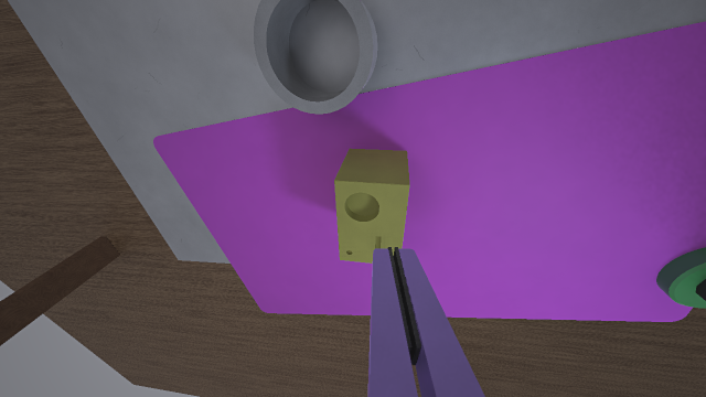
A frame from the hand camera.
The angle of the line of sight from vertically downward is 34°.
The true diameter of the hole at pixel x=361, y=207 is 3.3cm.
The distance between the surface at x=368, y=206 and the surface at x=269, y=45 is 16.3cm.
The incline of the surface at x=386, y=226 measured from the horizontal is 0°.
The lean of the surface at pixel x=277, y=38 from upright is 0°.
